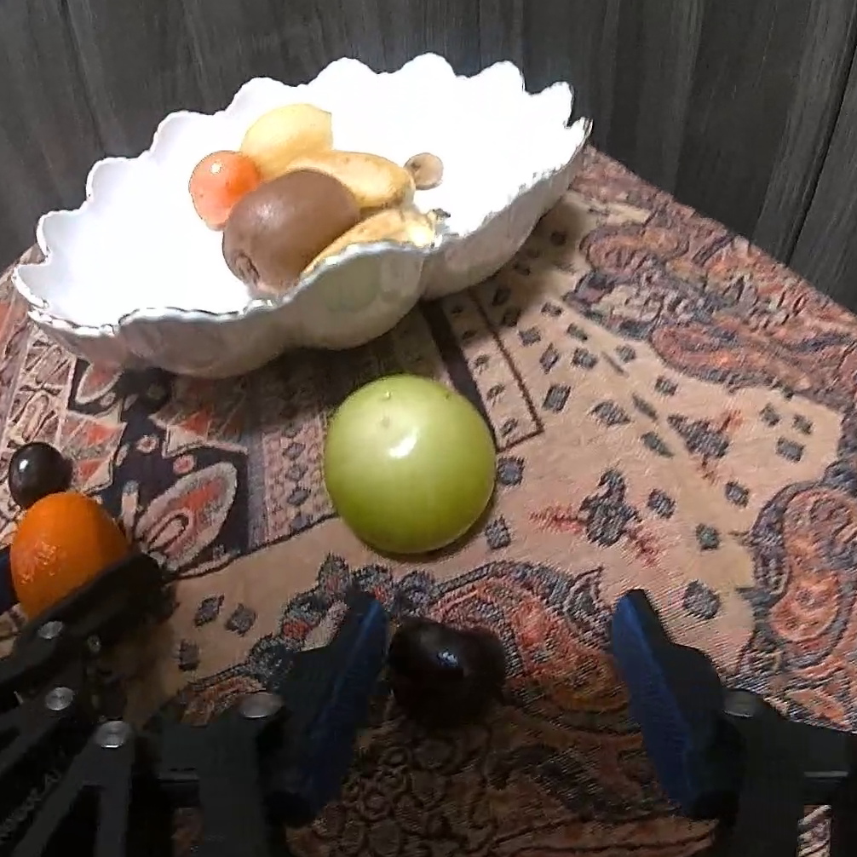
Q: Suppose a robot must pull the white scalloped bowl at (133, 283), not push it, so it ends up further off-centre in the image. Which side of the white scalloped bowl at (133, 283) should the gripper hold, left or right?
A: left
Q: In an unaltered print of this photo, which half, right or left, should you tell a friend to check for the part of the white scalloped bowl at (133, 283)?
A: left
